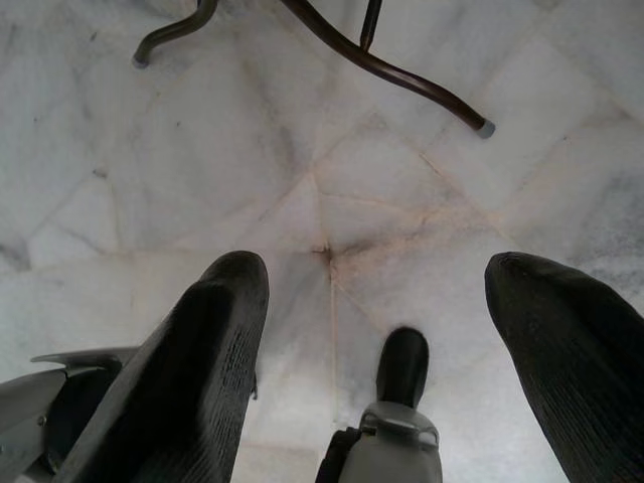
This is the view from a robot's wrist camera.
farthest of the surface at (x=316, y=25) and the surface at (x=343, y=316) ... The surface at (x=343, y=316)
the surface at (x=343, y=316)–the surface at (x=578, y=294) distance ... 58.7 centimeters
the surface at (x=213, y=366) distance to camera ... 6.1 centimeters
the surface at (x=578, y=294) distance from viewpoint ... 7.0 centimeters
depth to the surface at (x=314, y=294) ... 65.9 centimeters
